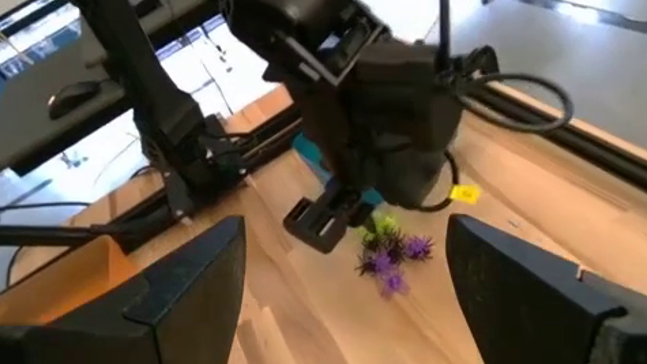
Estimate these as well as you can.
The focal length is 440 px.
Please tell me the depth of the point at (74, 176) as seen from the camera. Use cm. 265.3
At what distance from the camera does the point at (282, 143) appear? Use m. 0.671
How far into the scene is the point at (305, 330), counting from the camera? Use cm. 45.6
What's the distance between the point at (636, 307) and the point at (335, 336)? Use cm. 39.8
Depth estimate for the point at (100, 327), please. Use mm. 57
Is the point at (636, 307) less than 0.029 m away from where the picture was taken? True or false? False.
